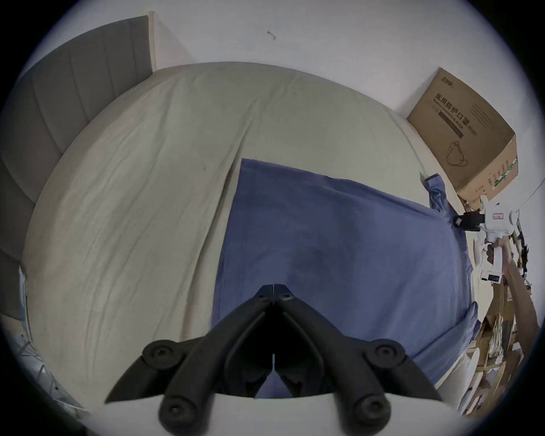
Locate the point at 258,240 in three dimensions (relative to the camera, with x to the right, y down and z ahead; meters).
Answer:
(-0.014, 0.023, 0.161)

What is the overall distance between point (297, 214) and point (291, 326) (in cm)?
12.6

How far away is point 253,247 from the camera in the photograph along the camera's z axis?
0.158 m

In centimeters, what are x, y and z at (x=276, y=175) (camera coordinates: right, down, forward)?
(0.5, -5.4, 20.1)

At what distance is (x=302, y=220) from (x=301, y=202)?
23 millimetres

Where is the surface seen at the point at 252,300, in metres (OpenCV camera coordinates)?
(-0.011, 0.047, 0.085)

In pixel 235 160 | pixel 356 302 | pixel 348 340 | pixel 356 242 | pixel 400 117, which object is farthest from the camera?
pixel 400 117

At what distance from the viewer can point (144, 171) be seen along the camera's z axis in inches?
6.89

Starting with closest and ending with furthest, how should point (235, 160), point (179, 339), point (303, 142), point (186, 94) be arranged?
point (179, 339) → point (235, 160) → point (303, 142) → point (186, 94)

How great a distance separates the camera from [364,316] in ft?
0.473

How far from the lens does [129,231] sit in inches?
5.46

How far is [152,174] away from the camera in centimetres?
17.5

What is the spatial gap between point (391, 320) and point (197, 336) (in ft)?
0.729

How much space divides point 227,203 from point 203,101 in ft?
0.913

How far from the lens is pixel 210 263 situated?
14.4 centimetres

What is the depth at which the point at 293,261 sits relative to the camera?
157mm

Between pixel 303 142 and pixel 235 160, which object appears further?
pixel 303 142

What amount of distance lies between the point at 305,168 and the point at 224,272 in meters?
0.171

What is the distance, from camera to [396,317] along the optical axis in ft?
0.474

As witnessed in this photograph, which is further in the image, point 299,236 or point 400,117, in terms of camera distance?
point 400,117

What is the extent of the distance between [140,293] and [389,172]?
436mm

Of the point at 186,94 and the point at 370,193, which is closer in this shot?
the point at 370,193

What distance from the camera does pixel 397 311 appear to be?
0.485ft
